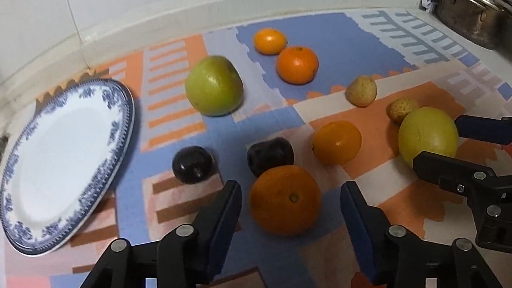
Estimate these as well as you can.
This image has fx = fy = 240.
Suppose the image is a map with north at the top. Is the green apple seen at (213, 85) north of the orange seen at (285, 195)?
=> Yes
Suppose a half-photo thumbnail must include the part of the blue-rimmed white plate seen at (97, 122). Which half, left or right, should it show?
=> Left
